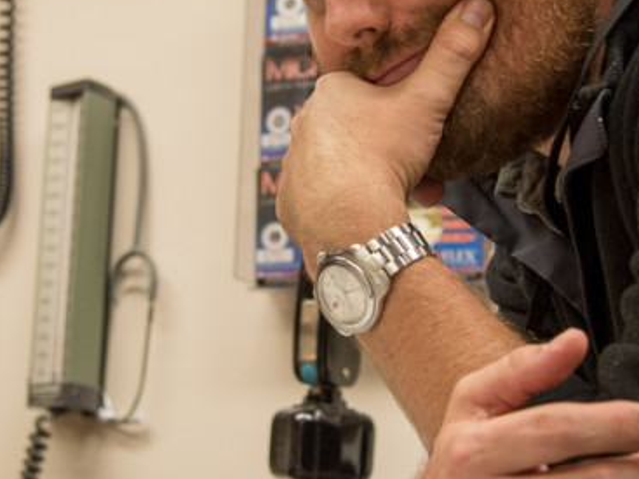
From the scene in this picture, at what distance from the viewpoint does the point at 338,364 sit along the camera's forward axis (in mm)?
1829

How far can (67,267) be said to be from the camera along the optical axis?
228 cm

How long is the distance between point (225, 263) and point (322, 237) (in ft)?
3.59

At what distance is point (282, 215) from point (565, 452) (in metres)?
0.55

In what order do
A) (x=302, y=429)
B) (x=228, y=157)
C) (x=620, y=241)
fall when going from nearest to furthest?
(x=620, y=241) < (x=302, y=429) < (x=228, y=157)

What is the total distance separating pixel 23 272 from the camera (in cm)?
238

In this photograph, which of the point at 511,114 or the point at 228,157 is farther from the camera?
the point at 228,157

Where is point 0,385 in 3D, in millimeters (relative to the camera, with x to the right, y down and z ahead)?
(-588, 270, 2363)

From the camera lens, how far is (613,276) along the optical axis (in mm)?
1218

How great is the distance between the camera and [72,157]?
2.31m

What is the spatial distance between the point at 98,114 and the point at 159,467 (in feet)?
2.11

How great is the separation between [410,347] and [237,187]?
1.24 metres

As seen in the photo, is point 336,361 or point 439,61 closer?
point 439,61

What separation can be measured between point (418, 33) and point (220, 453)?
3.55 ft

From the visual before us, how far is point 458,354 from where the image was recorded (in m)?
1.08

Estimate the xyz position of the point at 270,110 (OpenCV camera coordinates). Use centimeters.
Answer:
(-9, -23, 227)

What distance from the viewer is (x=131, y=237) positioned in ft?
7.73

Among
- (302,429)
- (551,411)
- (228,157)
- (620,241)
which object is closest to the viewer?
(551,411)

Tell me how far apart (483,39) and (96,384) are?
3.79ft

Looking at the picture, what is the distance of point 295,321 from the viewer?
204cm

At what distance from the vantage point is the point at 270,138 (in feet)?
7.45

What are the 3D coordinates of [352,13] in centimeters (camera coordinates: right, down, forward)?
(3, -24, 137)
